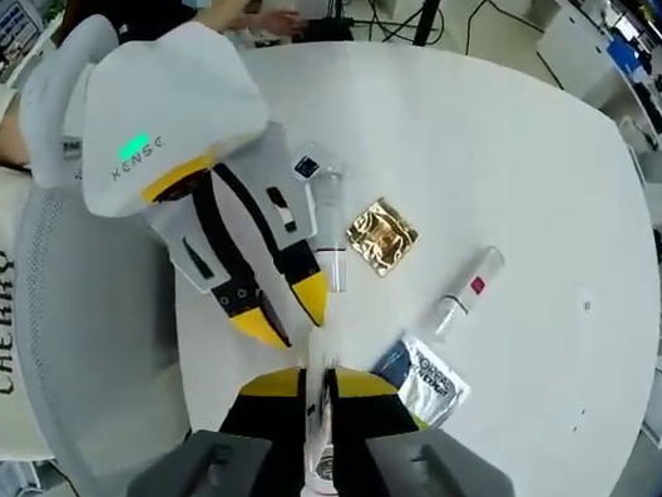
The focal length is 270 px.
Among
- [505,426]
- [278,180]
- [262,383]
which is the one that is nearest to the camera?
[262,383]

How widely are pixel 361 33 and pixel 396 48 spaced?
1.43 meters

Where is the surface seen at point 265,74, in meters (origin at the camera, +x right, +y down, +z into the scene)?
(-0.097, -0.266, 0.334)

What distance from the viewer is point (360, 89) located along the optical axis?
0.33 metres

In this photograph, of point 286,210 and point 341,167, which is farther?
point 341,167

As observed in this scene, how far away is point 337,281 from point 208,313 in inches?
5.72

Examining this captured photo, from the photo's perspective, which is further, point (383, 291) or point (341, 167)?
point (341, 167)

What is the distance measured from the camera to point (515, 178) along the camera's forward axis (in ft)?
1.02

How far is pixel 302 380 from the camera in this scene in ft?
0.31

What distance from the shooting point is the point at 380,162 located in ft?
1.00

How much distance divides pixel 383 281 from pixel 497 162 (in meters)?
0.25

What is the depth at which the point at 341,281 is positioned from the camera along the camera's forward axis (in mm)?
273

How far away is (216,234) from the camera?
14.0 cm

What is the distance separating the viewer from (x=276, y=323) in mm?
168

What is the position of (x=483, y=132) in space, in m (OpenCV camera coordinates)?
(0.230, -0.174, 0.324)

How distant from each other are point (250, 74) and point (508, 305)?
0.49 meters

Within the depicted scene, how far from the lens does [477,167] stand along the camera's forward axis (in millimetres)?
310

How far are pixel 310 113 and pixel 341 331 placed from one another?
0.891 ft

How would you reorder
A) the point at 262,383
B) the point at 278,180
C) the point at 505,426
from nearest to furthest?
the point at 262,383, the point at 278,180, the point at 505,426

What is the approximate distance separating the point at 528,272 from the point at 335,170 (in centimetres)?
28.7

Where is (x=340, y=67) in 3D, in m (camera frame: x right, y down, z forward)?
(0.017, -0.279, 0.340)

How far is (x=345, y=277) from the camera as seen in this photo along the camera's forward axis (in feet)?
0.90

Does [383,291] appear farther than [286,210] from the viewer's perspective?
Yes
